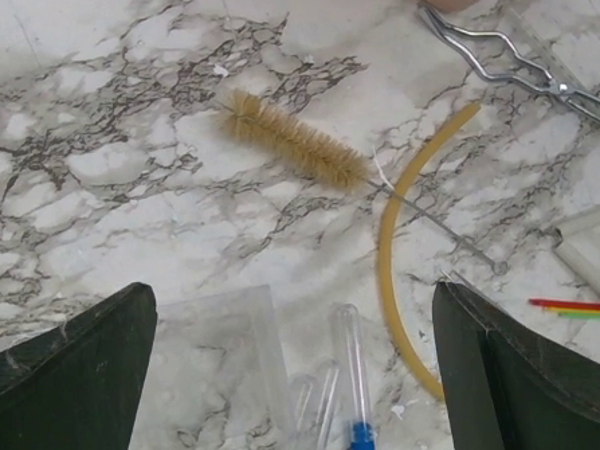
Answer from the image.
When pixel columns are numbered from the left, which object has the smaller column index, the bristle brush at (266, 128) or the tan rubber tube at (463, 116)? The bristle brush.
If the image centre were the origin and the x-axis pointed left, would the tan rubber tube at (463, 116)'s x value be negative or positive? Negative.
